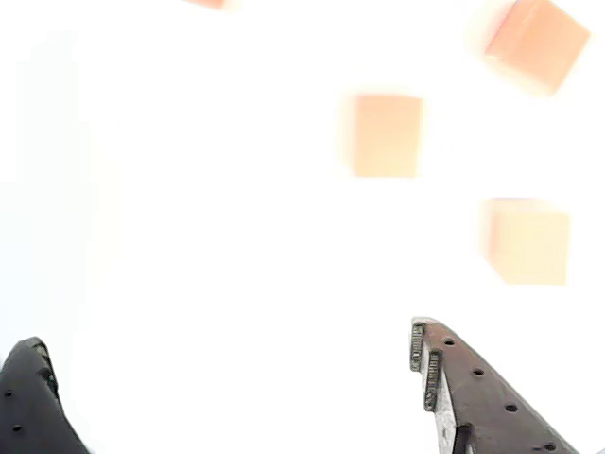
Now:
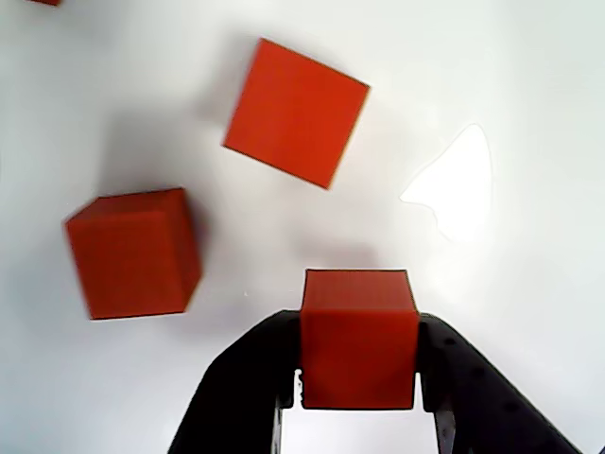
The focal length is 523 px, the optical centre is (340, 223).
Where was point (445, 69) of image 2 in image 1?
[583, 74]
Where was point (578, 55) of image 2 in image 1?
out of view
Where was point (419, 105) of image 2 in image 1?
[567, 94]
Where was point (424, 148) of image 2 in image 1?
[568, 123]
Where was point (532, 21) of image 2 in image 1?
out of view
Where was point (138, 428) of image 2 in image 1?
[310, 324]
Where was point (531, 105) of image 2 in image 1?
out of view
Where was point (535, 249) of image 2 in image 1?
out of view
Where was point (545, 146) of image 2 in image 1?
out of view
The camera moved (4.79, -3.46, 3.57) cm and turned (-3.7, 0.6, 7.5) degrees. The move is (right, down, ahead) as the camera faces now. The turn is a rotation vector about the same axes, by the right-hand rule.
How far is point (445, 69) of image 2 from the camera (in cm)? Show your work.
In image 1: (583, 74)
Lens distortion: too large to triangulate
Depth by eye ≈ 10.9 cm
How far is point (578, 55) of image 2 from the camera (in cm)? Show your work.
In image 1: out of view, so can't triangulate
Depth by eye ≈ 11.1 cm
